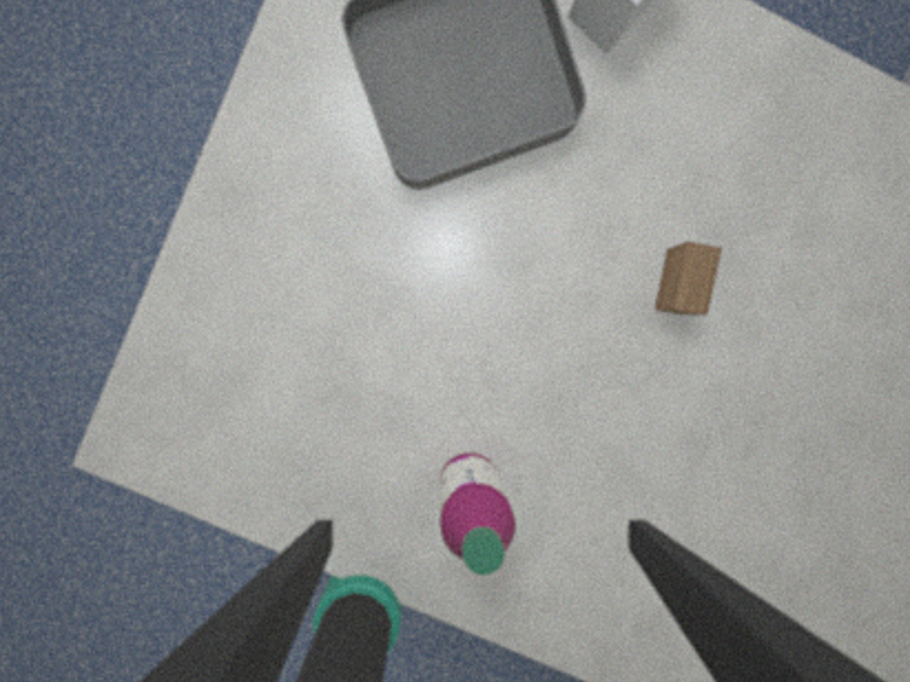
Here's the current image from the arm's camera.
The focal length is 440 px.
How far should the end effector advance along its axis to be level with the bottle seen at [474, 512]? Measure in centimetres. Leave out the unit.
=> 20.1
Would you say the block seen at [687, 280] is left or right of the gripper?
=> right
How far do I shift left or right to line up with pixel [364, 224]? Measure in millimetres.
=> left by 94
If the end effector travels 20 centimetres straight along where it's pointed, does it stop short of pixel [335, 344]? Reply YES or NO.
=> YES
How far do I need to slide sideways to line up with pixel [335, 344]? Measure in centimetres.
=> left by 12.5
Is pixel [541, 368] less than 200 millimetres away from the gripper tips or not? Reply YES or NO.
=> NO
